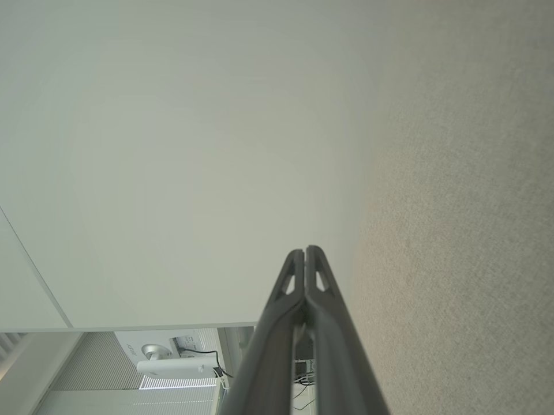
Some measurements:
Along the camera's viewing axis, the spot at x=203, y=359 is 1.215 m out.
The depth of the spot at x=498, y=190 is 0.151 m.
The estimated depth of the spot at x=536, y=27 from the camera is 0.130 m.
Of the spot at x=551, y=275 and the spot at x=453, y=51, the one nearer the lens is the spot at x=551, y=275.
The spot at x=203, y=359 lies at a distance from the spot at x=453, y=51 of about 1.355 m.
